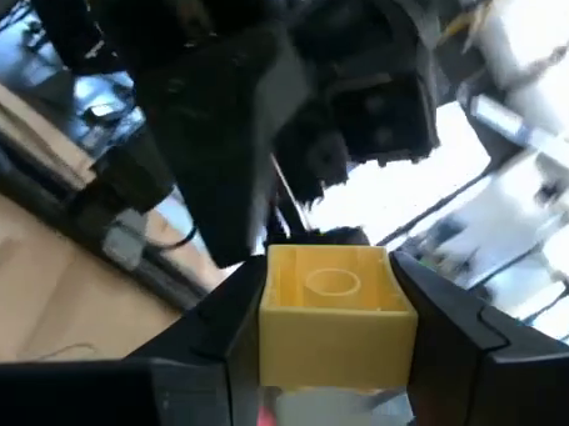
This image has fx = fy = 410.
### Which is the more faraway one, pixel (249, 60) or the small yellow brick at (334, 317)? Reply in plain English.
Pixel (249, 60) is farther.

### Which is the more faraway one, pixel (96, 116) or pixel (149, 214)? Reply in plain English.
Pixel (96, 116) is farther.

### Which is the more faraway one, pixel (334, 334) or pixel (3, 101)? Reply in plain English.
Pixel (3, 101) is farther.

